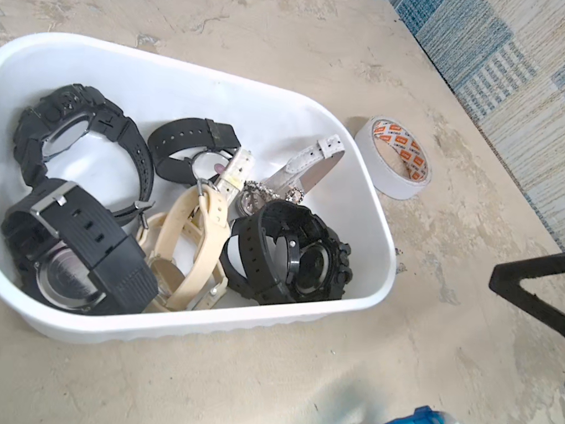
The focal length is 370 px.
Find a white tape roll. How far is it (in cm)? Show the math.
Location: (398, 185)
Edge pixels: (376, 117), (411, 197)
Apparent span = √((411 − 376)² + (197 − 117)²) = 87 px
Real span ≈ 9.4 cm
Depth = focal length × real span ÷ apparent span = 370 × 9.4 ÷ 87 = 40.0 cm
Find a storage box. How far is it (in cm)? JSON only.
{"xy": [162, 90], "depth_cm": 24.9}
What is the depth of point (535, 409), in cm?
35.8
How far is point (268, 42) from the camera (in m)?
0.42
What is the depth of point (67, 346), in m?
0.20
